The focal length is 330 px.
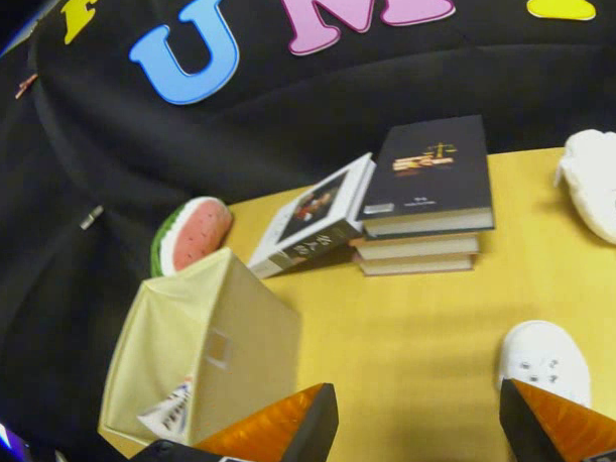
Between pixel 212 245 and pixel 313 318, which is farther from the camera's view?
pixel 212 245

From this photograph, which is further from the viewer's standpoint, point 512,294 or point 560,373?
point 512,294

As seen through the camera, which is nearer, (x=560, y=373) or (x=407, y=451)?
(x=560, y=373)

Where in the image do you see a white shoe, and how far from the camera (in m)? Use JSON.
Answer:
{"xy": [168, 412], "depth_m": 0.337}

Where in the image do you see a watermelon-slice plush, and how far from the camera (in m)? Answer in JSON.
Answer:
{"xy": [194, 233], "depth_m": 0.715}

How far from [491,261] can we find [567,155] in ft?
0.697

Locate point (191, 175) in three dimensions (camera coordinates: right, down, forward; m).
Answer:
(-0.369, -0.194, 0.963)

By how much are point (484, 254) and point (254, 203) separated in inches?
24.85

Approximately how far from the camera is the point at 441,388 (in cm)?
30.3

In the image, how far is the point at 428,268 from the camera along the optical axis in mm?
432

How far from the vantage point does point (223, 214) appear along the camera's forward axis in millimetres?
807

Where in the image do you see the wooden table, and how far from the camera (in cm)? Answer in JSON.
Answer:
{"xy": [410, 335], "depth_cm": 37.6}

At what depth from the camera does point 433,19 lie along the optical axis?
0.509 m

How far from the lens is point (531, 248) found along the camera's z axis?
1.217ft

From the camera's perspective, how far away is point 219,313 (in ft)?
1.115

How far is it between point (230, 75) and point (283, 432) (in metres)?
0.834

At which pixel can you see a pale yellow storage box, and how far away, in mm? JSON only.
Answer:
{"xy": [209, 356], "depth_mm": 300}

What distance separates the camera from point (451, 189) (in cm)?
36.9

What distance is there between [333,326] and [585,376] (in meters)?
0.334

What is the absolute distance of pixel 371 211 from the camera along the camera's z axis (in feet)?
1.326

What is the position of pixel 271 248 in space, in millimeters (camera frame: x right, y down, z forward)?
(-62, 32, 554)
